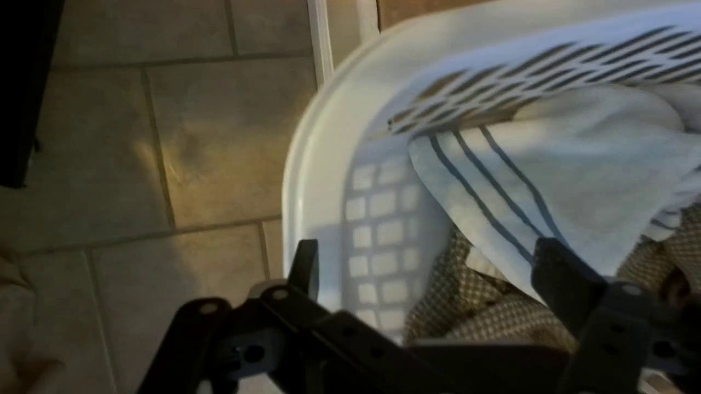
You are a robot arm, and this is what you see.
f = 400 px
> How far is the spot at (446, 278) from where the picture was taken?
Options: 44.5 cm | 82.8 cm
44.5 cm
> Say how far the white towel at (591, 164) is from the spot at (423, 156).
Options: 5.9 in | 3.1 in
5.9 in
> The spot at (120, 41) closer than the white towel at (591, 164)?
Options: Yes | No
No
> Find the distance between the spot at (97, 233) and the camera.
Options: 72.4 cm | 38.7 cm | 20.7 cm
72.4 cm
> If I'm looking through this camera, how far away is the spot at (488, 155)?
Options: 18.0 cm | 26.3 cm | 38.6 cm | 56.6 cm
38.6 cm
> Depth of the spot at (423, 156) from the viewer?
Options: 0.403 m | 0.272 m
0.403 m
